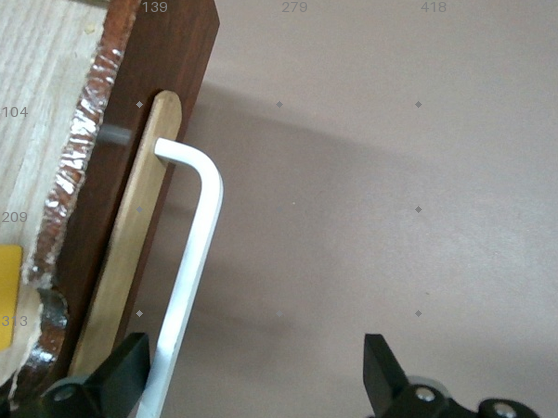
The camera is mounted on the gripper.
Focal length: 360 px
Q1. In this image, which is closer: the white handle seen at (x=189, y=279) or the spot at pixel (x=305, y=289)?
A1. That's the white handle seen at (x=189, y=279).

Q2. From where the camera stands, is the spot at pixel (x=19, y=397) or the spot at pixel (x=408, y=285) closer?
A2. The spot at pixel (x=19, y=397) is closest.

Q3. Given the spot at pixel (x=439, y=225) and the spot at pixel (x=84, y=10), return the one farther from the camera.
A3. The farther one is the spot at pixel (x=439, y=225).

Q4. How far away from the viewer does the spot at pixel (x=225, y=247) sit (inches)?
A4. 11 inches.

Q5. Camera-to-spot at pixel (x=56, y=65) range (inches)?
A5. I'd estimate 8 inches.

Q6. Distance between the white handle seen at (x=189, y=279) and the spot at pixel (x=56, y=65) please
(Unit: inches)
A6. 6 inches or so.

